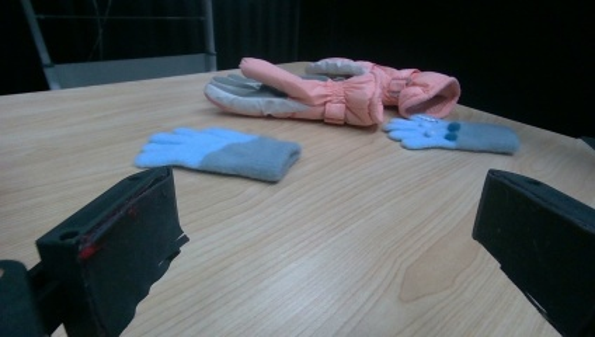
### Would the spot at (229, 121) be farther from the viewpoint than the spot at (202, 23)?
Nope.

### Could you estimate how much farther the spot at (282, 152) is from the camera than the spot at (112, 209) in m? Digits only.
0.188

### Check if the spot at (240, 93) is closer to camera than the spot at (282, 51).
Yep.

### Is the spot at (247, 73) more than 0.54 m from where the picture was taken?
Nope.

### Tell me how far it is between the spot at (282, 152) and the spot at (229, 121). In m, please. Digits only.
0.118

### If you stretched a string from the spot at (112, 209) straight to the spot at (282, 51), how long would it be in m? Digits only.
1.936

